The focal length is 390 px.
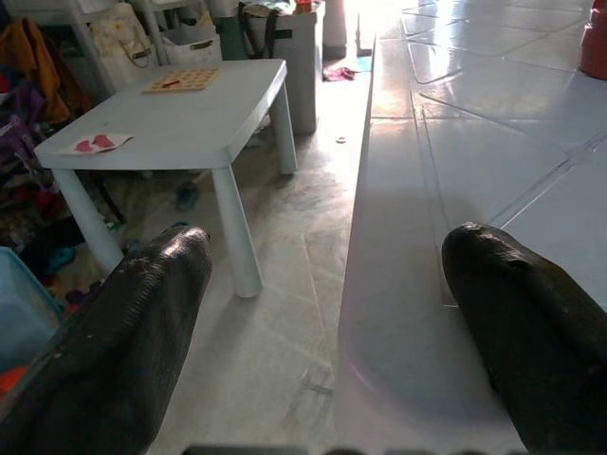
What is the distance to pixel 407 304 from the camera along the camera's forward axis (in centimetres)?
10.4

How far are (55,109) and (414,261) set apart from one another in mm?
1380

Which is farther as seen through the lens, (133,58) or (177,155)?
(133,58)

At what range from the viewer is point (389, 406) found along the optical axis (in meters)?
0.084

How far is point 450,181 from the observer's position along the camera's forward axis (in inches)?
6.07

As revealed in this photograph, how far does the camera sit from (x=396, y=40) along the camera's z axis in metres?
0.397

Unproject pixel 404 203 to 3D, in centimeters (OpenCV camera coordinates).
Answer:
(3.7, -0.9, 14.5)

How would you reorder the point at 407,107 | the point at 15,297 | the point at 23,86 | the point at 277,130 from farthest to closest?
the point at 277,130, the point at 23,86, the point at 15,297, the point at 407,107

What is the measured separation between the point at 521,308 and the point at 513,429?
25mm

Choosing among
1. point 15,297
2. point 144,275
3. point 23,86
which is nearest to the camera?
point 144,275

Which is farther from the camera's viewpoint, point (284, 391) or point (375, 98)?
point (284, 391)

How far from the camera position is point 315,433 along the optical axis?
2.687 feet

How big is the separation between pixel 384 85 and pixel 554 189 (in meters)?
0.158

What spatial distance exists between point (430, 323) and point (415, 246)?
0.103 ft

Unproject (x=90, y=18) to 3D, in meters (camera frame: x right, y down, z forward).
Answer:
(-0.720, -0.704, 1.288)

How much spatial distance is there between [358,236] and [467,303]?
0.052m

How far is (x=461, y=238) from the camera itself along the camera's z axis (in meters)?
0.090

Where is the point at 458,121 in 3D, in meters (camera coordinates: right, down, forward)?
(0.082, -0.057, 0.206)

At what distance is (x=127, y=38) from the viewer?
133.9 cm

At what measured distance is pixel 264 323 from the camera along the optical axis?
1029mm

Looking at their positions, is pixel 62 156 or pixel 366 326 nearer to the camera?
pixel 366 326

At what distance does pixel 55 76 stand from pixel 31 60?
0.067 metres

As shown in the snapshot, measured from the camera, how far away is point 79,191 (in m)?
0.999
